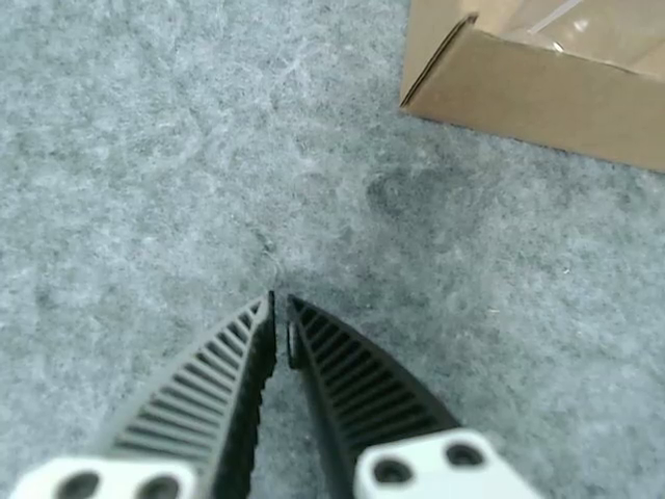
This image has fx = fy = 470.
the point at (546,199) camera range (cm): 16.1
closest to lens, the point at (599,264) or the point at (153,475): point at (153,475)
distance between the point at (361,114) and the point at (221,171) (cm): 5.0
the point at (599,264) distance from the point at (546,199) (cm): 2.8
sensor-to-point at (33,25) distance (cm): 15.2
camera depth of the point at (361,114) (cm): 15.9
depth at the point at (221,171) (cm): 14.9
